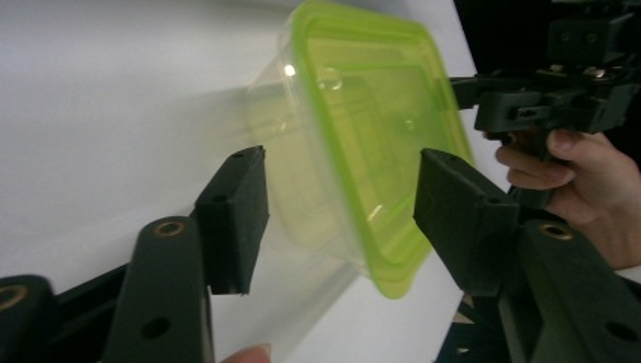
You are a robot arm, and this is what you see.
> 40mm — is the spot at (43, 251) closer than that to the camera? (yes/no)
no
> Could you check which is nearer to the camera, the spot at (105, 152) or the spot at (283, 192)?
Of the spot at (283, 192) and the spot at (105, 152), the one nearer the lens is the spot at (105, 152).
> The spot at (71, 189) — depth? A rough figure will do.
The range from the camera to the spot at (71, 189) is 92mm.
